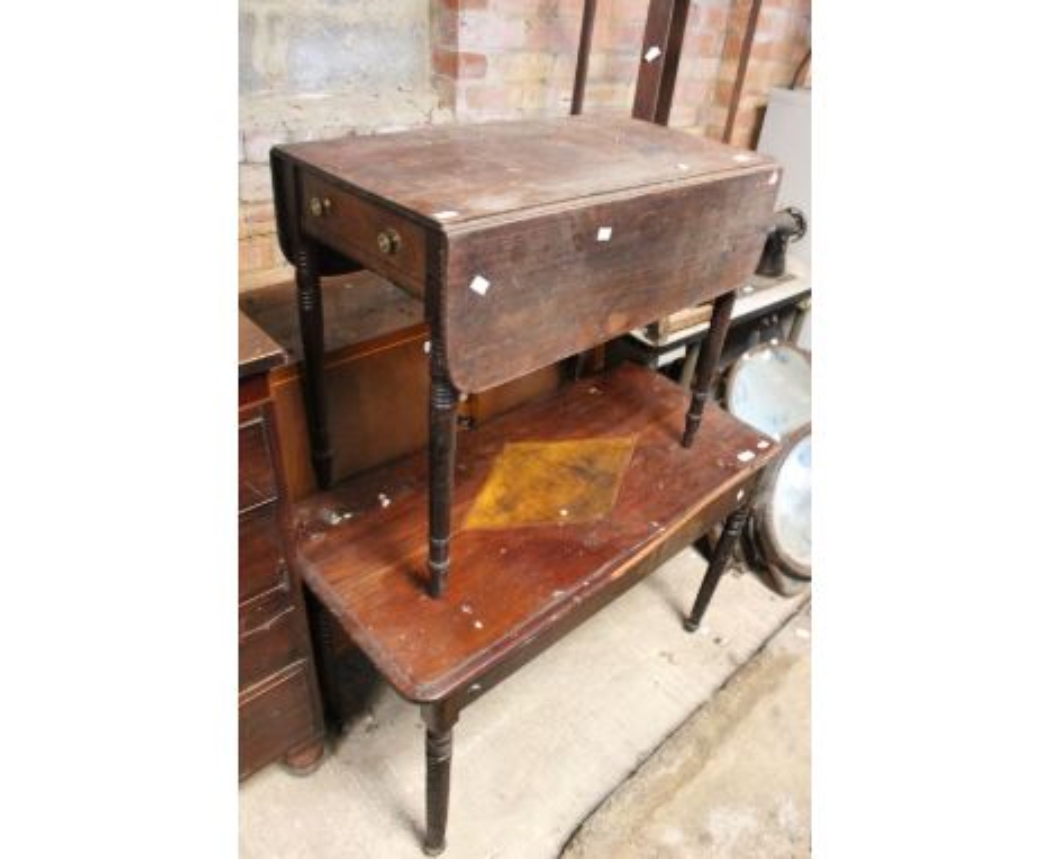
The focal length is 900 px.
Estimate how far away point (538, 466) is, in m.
2.331
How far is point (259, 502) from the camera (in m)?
1.782
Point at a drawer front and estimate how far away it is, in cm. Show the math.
Location: (365, 232)
Opposite edges: (304, 192), (425, 270)
Span in pixels = sqrt((425 - 304)^2 + (270 - 192)^2) = 144 px
Real span: about 26.3 cm
Depth = focal length * real span / span in pixels = 900 * 26.3 / 144 = 164.4 cm
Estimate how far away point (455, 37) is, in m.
2.531
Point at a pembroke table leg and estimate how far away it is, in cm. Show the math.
Location: (313, 360)
Opposite edges: (304, 239), (322, 486)
Span in pixels = sqrt((322 - 304)^2 + (486 - 239)^2) = 248 px
Real span: about 53.2 cm
Depth = focal length * real span / span in pixels = 900 * 53.2 / 248 = 193.1 cm
